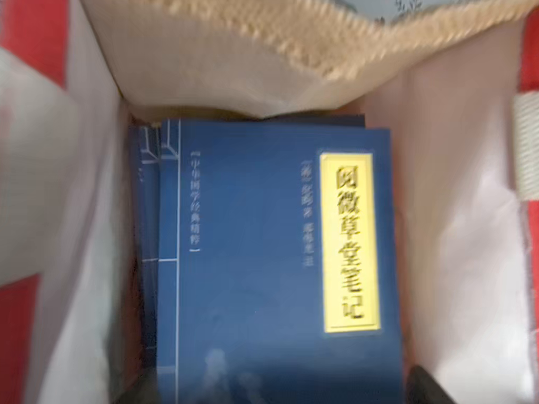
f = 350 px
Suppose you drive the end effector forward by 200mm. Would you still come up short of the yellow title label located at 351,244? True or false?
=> False.
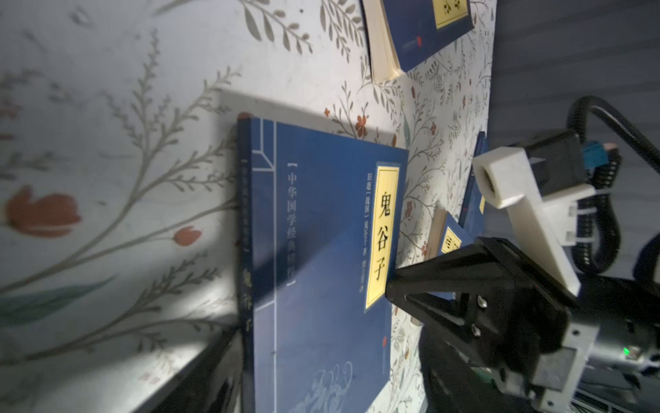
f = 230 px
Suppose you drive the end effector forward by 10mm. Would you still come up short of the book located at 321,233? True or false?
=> True.
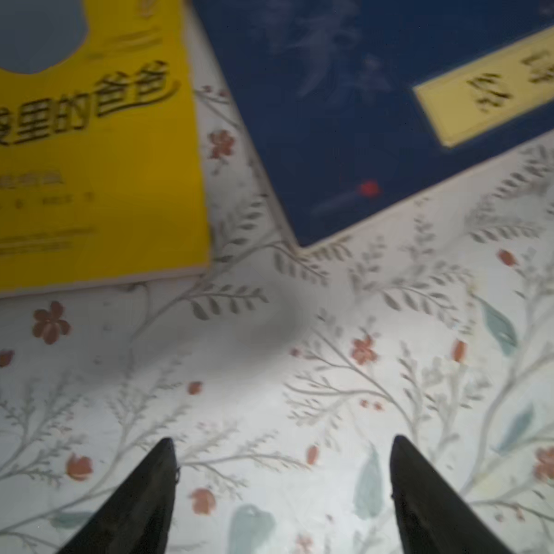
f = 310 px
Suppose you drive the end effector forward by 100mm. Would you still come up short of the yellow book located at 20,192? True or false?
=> False.
